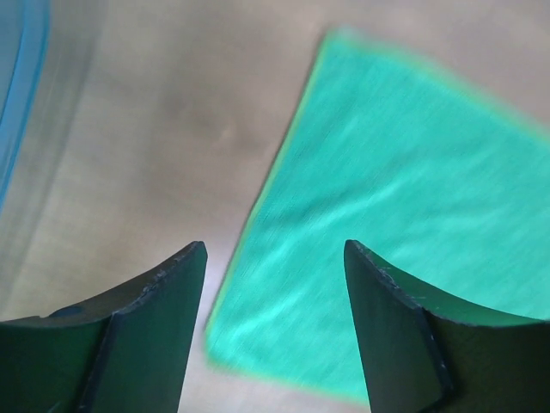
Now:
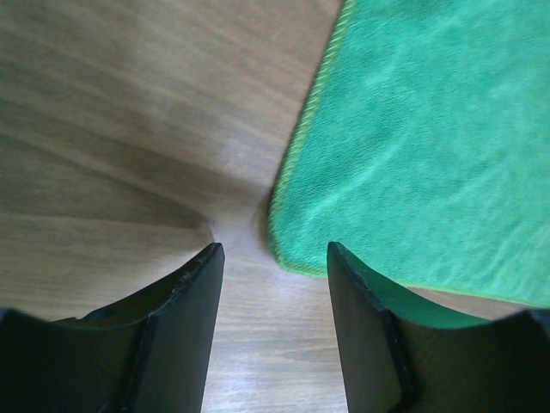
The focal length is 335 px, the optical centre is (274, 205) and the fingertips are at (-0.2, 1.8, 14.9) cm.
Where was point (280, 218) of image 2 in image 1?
[214, 331]
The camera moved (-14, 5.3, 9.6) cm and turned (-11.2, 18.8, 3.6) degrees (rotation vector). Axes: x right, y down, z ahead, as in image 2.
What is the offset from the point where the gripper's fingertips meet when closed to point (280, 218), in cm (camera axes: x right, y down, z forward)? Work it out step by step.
Match in image 1: (214, 331)
Lens distortion: small
Corrected for the turn = (214, 331) rotated by (11.2, -18.8, -3.6) degrees = (103, 277)
Parallax in x = 103 - 280 = -177 px
Pixels from centre = 103 - 274 = -171 px
Depth = (focal length × move right - pixels from centre × move ahead) / parallax = (335 × (-14) - (-171) × 9.6) / (-177) = (-4690 - (-1641.6)) / (-177) = -3048.4 / (-177) = 17.2 cm
Right of the camera = (x - centre x) × depth / focal length = (280 - 274) × 17.2 / 335 = 0.3 cm
Down from the camera = (y - centre y) × depth / focal length = (218 - 205) × 17.2 / 335 = 0.7 cm
Offset = (right, down, depth) - fingertips = (0.3, 0.7, 17.2) - (-0.2, 1.8, 14.9) = (0.5, -1.1, 2.3) cm
Between the fingers? no
